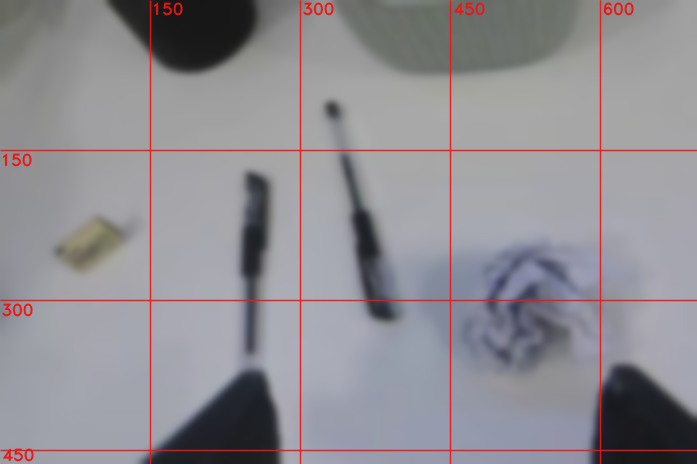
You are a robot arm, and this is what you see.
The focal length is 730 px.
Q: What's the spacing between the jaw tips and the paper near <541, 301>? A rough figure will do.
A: approx. 8 in
